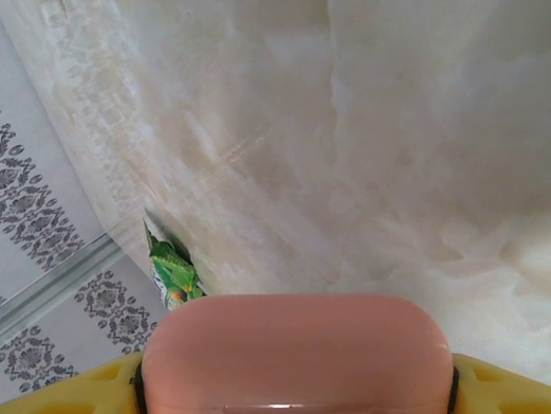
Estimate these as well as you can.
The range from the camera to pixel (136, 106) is 24 centimeters.
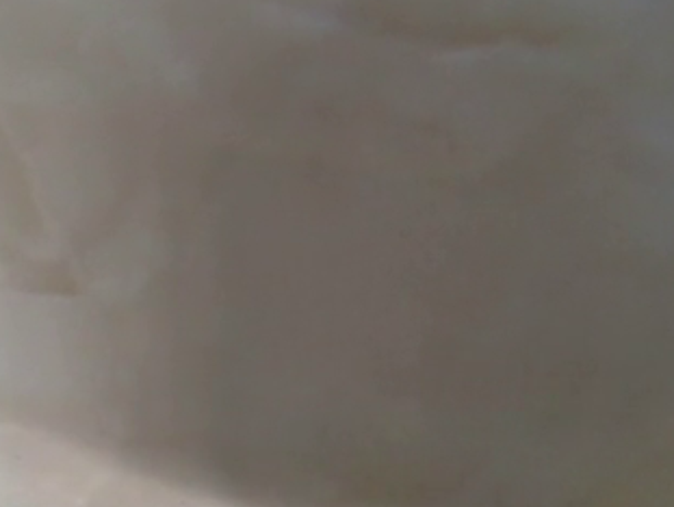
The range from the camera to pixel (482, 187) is 9 centimeters.
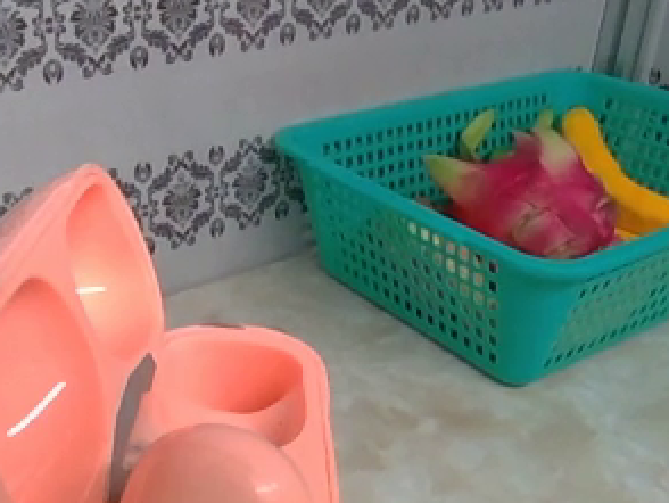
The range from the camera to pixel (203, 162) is 63 centimeters.
